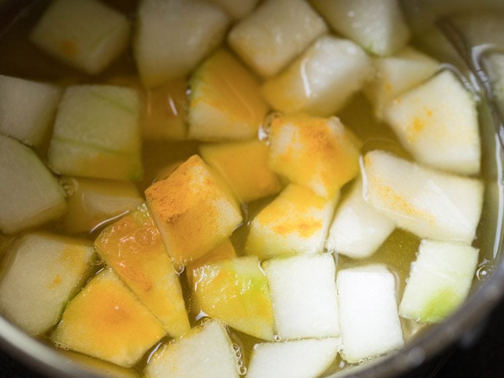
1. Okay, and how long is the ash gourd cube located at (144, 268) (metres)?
0.034m
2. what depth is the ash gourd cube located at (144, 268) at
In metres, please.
0.239m
